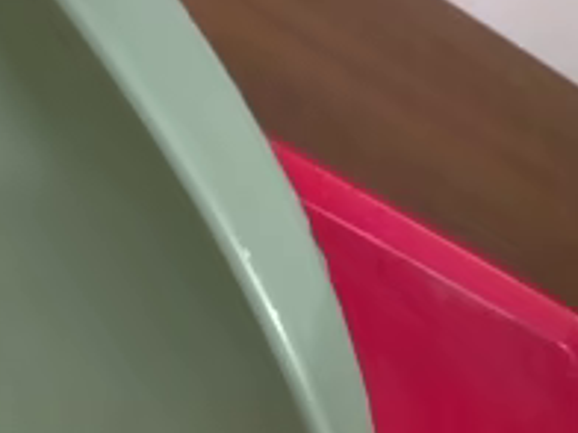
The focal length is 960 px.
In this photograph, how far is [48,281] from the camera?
11.6 centimetres

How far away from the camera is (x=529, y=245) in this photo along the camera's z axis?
551 mm

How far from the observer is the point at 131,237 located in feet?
0.34

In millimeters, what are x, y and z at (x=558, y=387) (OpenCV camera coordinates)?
(143, 90, 499)

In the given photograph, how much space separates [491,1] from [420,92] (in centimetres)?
10.8

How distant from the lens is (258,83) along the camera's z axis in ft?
1.65

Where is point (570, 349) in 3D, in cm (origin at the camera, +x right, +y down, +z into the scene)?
(15.4, 7.2, 51.5)

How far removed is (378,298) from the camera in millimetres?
464

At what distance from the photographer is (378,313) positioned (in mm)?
459

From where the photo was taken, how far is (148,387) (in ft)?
0.38

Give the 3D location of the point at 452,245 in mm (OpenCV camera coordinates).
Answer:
(85, 15, 490)

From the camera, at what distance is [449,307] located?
1.596 ft

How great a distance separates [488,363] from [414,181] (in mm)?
110

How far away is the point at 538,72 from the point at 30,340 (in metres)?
0.58

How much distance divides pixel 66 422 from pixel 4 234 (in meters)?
0.03

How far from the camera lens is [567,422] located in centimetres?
49.0

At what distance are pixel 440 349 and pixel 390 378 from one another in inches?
1.51
